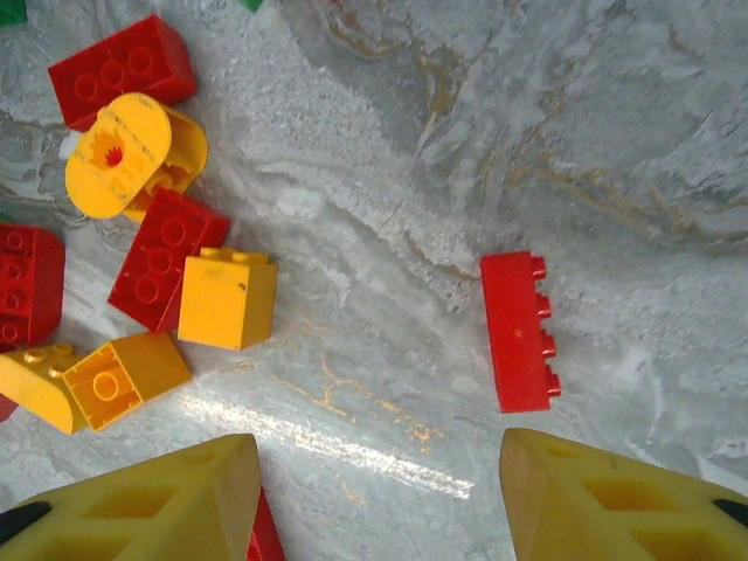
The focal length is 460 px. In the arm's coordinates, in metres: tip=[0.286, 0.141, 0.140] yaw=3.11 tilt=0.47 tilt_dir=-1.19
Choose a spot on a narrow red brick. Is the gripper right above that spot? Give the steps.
Narrow red brick: at (519, 332)
Where the gripper would land: (432, 352)
Error right in the picture ≈ 0.037 m
Error up in the picture ≈ 0.013 m
Picture right, in the arm's axes = (cos(yaw), sin(yaw)) = (cos(3.11), sin(3.11)) = (-1.000, 0.032)
Picture up, in the arm's axes = (-sin(yaw), cos(yaw)) = (-0.032, -1.000)
Move = error right · picture right + error up · picture up = 0.037 · (-1.000, 0.032) + 0.013 · (-0.032, -1.000) = (-0.037, -0.012) m
Goal = tip + move = (0.286, 0.141) + (-0.037, -0.012) = (0.249, 0.129) m
Length of the move = √((-0.037)² + (-0.012)²) = 0.039 m
Lined up (within 0.02 m)? 0.039 ≥ 0.02, so no
